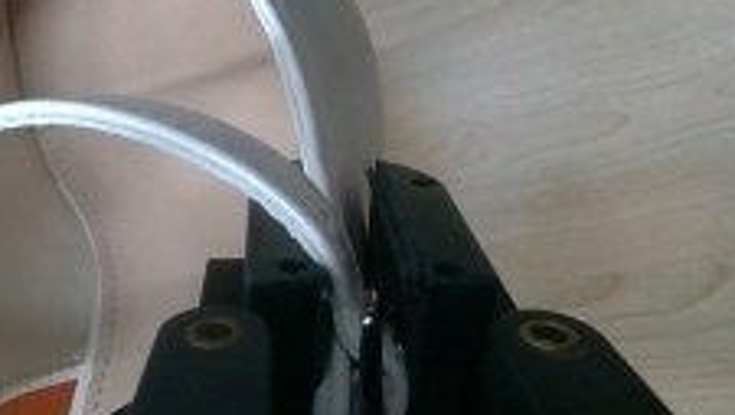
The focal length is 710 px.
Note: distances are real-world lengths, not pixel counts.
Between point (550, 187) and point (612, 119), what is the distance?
3.3cm

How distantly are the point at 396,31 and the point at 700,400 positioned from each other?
0.185 m

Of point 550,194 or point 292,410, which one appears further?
point 550,194

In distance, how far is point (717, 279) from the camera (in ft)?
0.837

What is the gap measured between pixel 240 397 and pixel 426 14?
0.275 metres

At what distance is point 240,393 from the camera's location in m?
0.063

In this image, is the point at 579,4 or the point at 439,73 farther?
the point at 439,73

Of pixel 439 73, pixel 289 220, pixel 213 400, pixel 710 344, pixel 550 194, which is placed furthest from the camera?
pixel 439 73

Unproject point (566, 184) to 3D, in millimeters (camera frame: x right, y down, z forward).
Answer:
(74, -9, 280)

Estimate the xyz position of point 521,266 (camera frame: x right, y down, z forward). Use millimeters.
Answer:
(58, 22, 283)

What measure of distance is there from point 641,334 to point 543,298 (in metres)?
0.035

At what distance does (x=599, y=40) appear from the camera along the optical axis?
0.925 ft

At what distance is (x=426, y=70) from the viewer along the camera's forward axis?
312mm

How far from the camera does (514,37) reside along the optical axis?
0.297 metres

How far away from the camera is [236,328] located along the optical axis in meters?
0.073

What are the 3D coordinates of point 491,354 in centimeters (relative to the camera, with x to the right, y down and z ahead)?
(1.2, 1.5, 7.3)

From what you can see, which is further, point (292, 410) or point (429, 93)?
point (429, 93)

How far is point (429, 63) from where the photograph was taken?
311 mm

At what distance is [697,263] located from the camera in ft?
0.847

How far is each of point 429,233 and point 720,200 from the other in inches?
8.01

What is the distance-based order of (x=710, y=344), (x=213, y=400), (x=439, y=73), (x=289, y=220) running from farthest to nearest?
(x=439, y=73)
(x=710, y=344)
(x=289, y=220)
(x=213, y=400)

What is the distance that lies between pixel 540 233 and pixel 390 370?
208 mm

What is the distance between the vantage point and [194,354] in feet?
0.223
